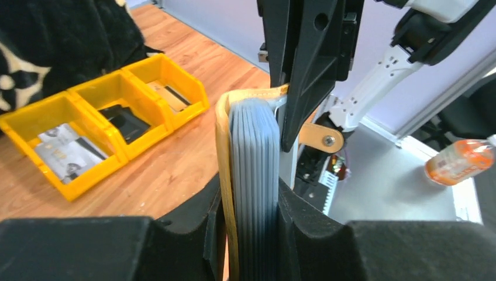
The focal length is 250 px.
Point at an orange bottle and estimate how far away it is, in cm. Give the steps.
Pixel: (465, 158)
Edges: (454, 142), (472, 176)
Apparent size = √((472 − 454)² + (176 − 142)²) = 38 px
Actual size ≈ 10.9 cm
Distance = focal length × actual size ÷ apparent size = 250 × 10.9 ÷ 38 = 71.7 cm
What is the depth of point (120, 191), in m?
0.485
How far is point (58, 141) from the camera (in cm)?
48.8
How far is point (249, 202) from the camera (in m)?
0.093
